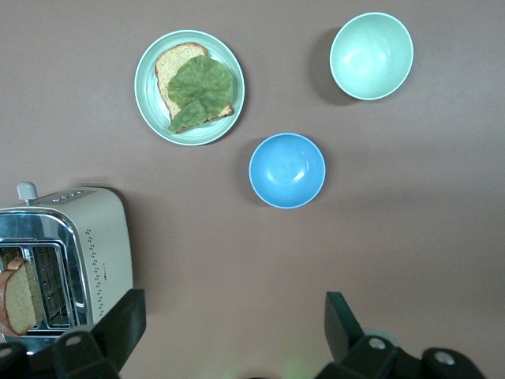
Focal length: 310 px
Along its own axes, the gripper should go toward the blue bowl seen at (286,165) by 71 mm to the right and 77 mm up.
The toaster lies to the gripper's left.
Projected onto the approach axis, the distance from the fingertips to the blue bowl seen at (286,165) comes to 433 mm.
